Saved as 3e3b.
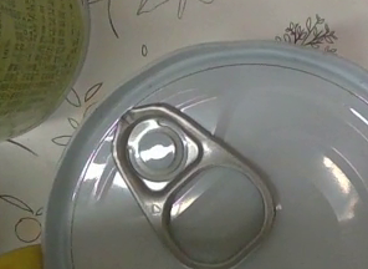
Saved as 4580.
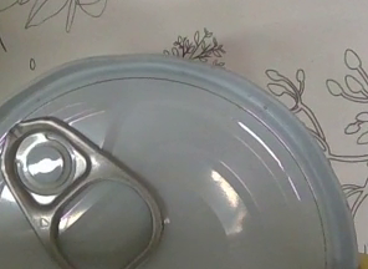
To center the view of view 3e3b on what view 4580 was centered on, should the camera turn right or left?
Right
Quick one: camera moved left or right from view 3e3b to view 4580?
Right
